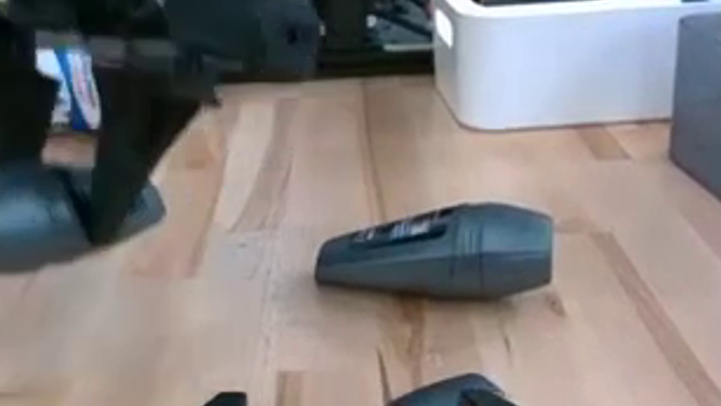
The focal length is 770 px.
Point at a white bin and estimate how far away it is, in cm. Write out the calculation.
Position in the image: (541, 62)
Edge pixels: (587, 0), (595, 124)
Span in pixels = √((595 − 587)² + (124 − 0)²) = 124 px
Physical span ≈ 8.4 cm
Depth = focal length × physical span / span in pixels = 770 × 8.4 / 124 = 52.2 cm
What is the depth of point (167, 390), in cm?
31.9
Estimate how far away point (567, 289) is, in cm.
36.5
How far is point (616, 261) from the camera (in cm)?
38.4
